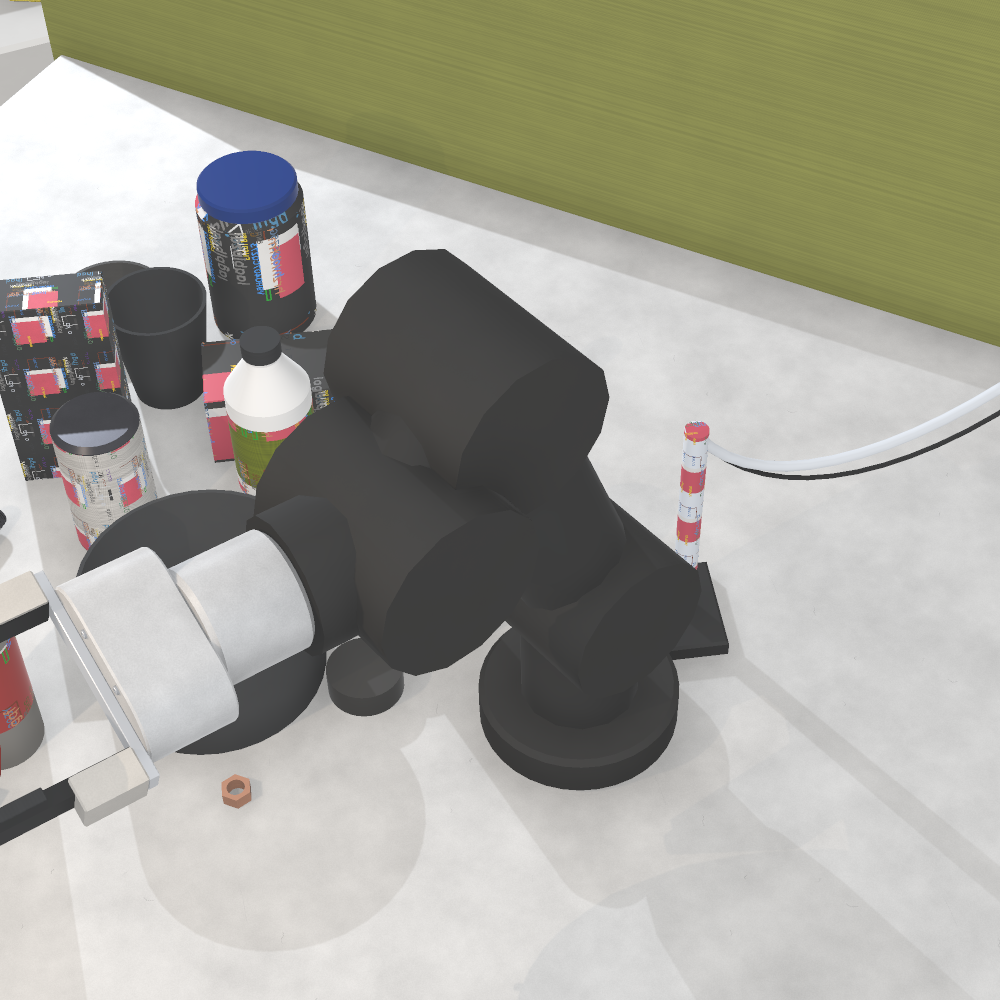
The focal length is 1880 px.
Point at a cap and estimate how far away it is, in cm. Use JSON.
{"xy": [362, 680], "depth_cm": 133.8}
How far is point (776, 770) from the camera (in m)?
1.306
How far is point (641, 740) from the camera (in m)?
1.283
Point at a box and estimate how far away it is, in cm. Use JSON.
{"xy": [54, 357], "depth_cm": 141.8}
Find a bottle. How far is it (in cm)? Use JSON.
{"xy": [263, 402], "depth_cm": 139.4}
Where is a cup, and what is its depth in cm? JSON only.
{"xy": [165, 354], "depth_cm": 150.7}
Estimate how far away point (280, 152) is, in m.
1.802
